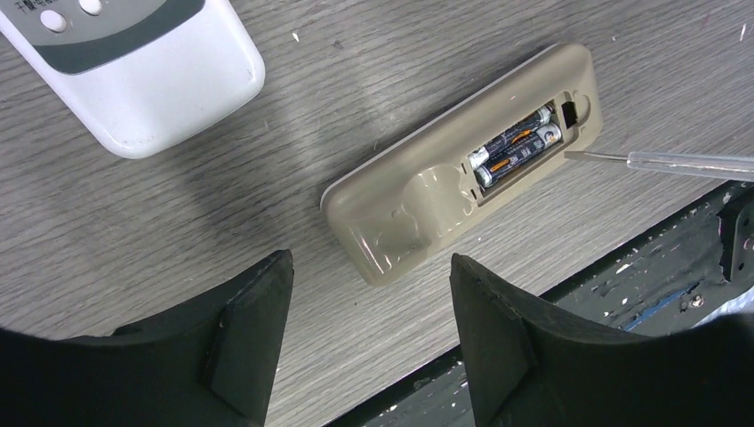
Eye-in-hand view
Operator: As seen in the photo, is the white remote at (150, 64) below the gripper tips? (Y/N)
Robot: N
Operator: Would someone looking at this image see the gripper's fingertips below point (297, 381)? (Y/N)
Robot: N
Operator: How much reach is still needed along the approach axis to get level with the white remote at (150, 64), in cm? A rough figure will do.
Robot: 2
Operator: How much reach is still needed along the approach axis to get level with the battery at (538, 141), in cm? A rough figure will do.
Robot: 5
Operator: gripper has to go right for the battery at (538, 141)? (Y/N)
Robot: Y
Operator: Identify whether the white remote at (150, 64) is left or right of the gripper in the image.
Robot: left
